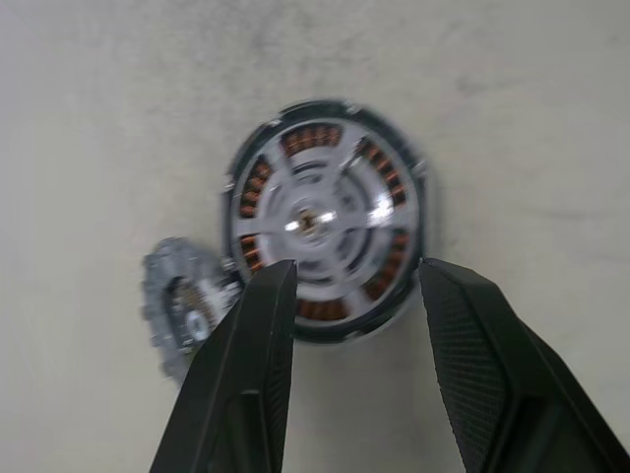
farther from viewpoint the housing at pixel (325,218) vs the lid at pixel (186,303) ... the lid
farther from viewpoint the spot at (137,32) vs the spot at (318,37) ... the spot at (137,32)
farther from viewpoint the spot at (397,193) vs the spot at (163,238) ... the spot at (163,238)
